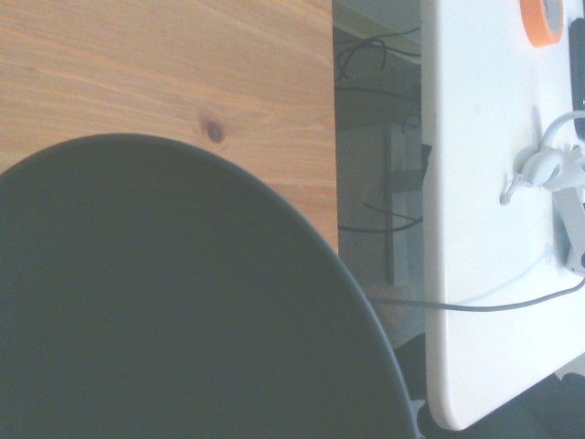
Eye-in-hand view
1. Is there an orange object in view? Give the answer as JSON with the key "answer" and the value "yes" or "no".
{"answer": "yes"}
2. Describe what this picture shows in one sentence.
A large dark rounded object partly covers a wooden surface, beside a white table holding an orange ring-shaped roll and a white device, with cables in the gap between the two surfaces.
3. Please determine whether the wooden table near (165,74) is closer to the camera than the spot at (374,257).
yes
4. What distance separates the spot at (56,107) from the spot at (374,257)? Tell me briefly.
~1717mm
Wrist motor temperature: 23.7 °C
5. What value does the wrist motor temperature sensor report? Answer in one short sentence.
The wrist motor temperature is 23.7 °C.
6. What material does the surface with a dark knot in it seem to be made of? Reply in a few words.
Light brown wood
